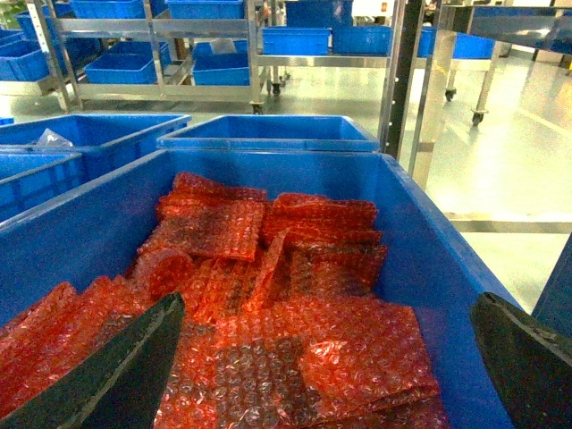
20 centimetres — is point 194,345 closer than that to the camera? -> no
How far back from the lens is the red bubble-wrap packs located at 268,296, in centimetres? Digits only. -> 33.1
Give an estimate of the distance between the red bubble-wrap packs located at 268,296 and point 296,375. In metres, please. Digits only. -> 0.102
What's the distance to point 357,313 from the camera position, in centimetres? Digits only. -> 29.2
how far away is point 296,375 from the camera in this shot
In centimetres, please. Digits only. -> 23.8
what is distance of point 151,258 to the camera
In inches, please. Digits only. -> 14.8
